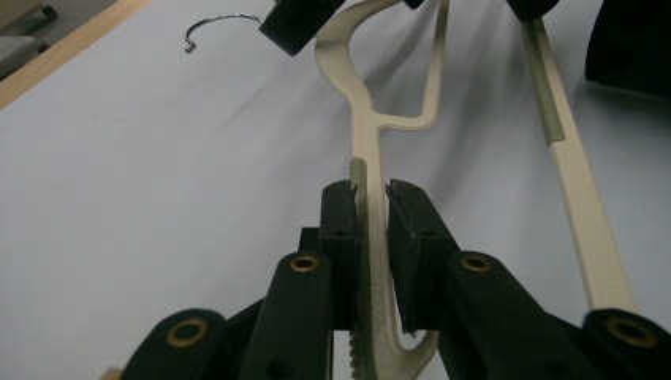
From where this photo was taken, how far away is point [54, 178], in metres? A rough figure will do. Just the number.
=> 0.26
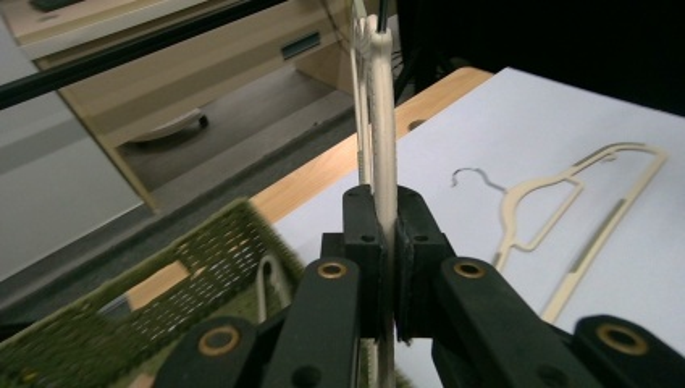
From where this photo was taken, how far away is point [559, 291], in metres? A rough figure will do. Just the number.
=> 0.38
